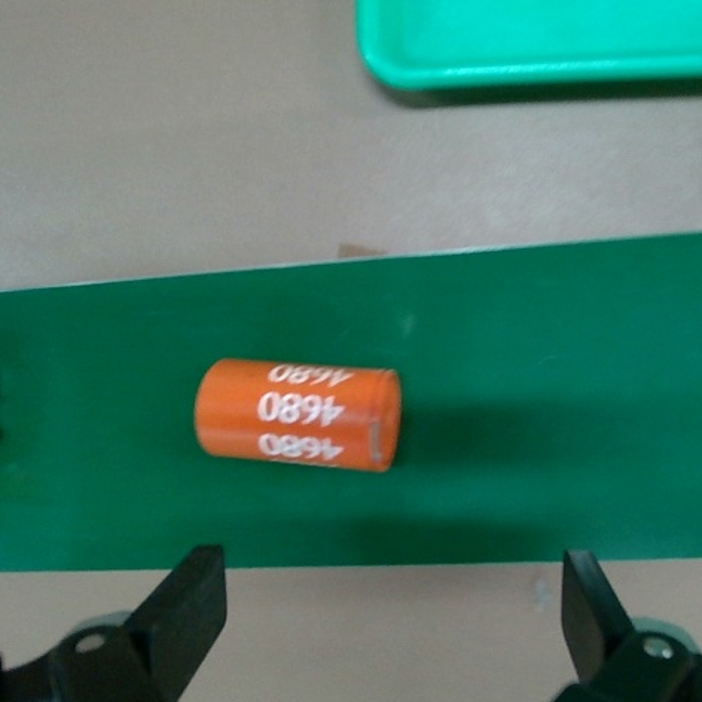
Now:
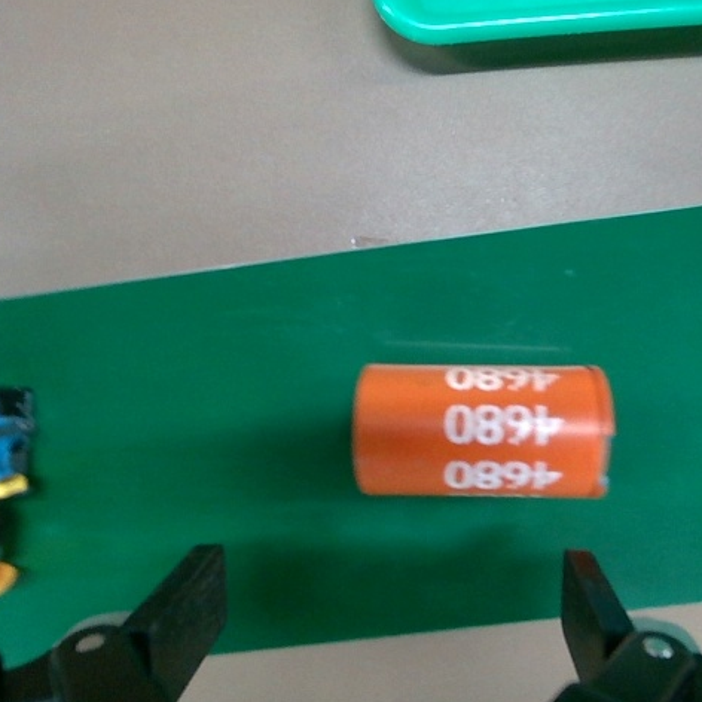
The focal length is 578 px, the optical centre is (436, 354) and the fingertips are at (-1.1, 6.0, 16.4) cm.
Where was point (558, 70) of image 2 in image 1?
[521, 108]
